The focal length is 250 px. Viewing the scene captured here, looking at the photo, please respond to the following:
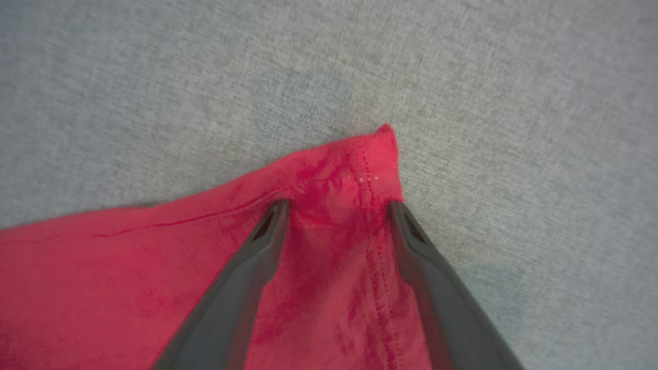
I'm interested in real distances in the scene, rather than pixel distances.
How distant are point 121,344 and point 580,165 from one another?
208 millimetres

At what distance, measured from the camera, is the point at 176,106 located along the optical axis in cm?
8.7

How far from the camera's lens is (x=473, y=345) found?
0.055m

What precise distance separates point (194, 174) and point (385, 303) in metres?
0.092

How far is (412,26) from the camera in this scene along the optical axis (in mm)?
85

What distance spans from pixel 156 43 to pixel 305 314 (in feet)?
0.382

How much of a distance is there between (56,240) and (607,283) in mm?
238

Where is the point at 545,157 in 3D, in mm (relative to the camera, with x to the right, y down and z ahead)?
(83, -10, 94)

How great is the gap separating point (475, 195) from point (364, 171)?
4.5 centimetres

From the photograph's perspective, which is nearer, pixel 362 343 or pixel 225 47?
pixel 225 47

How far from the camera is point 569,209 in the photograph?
0.099 metres

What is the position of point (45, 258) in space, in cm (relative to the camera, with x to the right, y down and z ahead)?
(-11.8, 3.1, 9.9)

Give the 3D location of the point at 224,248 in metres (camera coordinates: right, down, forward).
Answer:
(-0.041, 0.026, 0.100)

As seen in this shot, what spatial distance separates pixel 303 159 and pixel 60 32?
0.315 ft

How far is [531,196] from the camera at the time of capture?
3.82 inches

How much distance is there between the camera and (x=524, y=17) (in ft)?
0.282

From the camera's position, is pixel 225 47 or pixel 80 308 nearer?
pixel 225 47

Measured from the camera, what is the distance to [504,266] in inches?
4.04

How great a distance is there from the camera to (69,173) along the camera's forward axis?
9.2cm

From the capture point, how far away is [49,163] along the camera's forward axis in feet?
0.298
